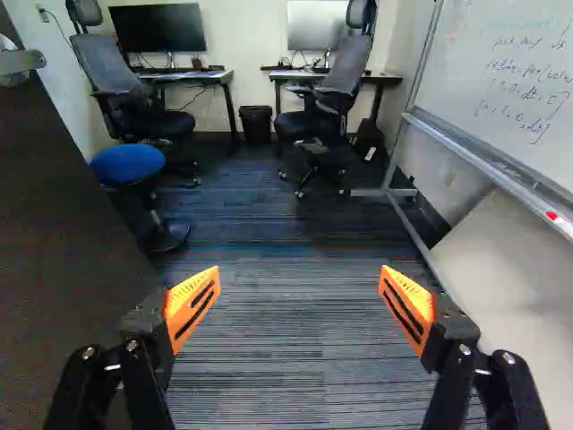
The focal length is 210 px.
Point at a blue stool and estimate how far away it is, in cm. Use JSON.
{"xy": [130, 166], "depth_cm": 97.2}
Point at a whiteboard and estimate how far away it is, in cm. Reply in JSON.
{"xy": [498, 75], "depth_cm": 72.7}
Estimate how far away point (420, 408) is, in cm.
77.4
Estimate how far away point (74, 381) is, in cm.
8.6
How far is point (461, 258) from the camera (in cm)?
107.2
